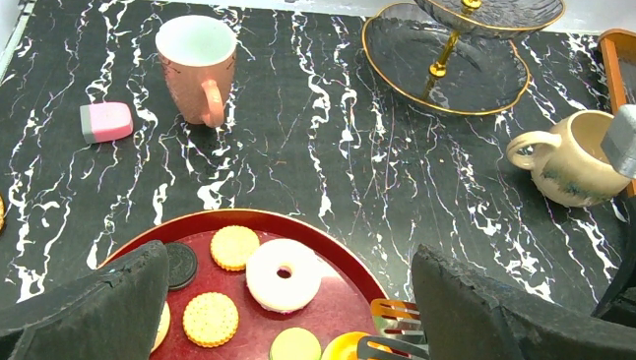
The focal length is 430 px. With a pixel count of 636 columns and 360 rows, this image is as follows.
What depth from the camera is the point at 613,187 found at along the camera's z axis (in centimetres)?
46.9

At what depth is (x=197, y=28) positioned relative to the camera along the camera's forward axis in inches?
17.87

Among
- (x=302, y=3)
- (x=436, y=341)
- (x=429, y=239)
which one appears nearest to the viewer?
(x=436, y=341)

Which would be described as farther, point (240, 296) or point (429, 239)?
point (429, 239)

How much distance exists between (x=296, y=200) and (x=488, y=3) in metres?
0.34

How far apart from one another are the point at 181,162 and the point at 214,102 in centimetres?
8.9

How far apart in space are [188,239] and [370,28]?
414mm

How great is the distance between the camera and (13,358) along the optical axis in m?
0.06

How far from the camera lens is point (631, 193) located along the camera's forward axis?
52.8cm

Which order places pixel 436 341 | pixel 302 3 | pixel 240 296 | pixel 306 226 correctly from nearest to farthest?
pixel 436 341 < pixel 240 296 < pixel 306 226 < pixel 302 3

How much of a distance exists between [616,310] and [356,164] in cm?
30.4

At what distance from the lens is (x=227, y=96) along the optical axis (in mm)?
495

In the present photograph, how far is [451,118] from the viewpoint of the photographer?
1.932 ft

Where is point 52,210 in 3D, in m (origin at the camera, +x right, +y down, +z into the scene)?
(-0.268, 0.031, 0.413)

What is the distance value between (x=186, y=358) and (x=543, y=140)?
430 mm

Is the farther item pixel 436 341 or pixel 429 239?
pixel 429 239

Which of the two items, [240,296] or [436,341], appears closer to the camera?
[436,341]

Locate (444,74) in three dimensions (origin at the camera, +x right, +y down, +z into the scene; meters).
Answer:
(0.183, -0.153, 0.637)

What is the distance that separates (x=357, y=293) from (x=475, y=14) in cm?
36.6

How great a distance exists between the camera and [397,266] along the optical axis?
0.45m

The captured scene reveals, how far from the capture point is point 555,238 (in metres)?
0.50

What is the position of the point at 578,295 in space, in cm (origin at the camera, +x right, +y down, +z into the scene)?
(27.9, 12.4, 46.2)

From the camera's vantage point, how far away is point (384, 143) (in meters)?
0.54
